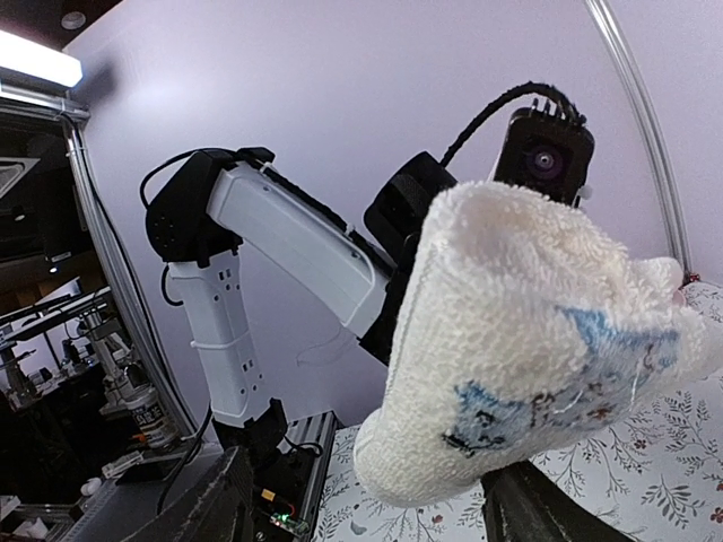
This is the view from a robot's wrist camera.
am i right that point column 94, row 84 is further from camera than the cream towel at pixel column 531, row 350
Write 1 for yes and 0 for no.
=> 1
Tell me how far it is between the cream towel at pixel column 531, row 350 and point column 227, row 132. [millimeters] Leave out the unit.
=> 634
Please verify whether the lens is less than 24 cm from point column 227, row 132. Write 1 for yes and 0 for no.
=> 0
